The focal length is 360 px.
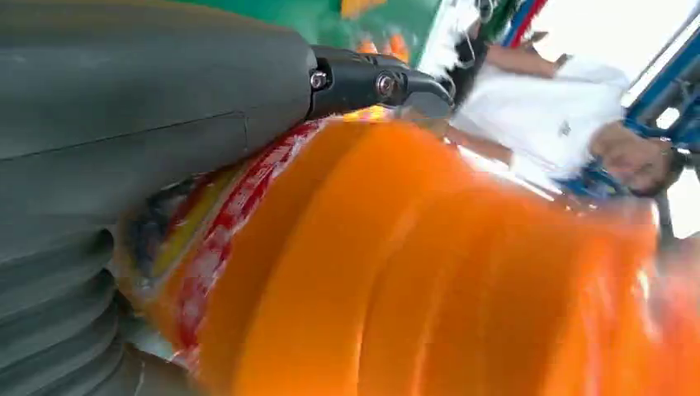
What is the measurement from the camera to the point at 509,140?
4.503ft

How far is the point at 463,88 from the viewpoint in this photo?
978 mm

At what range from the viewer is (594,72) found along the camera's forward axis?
47.11 inches

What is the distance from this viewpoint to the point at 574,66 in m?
1.216
